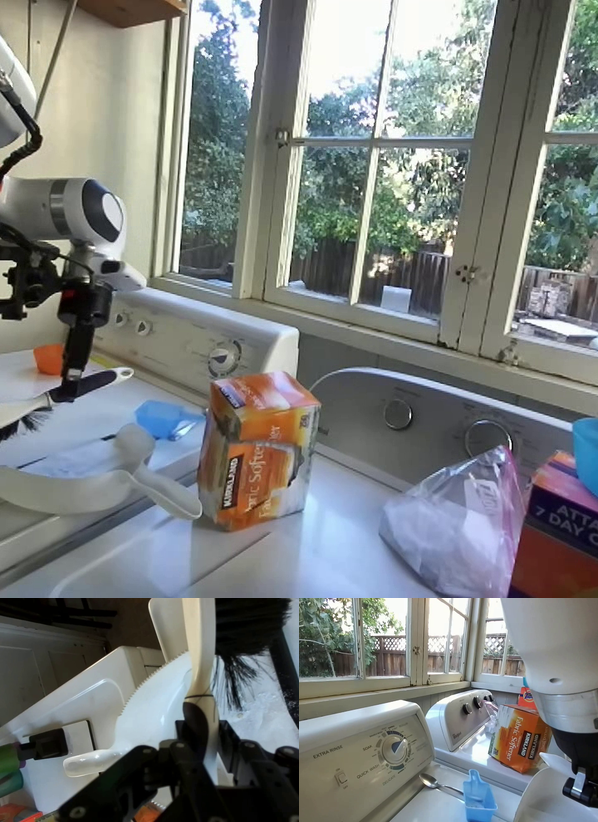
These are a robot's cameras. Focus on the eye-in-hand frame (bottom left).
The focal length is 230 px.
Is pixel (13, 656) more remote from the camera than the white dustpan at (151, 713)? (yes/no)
Yes
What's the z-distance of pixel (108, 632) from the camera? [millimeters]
1579 mm
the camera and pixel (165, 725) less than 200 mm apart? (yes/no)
No
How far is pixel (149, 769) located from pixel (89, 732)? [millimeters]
355 mm
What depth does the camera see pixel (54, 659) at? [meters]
1.356 m
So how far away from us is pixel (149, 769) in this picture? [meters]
0.113 m
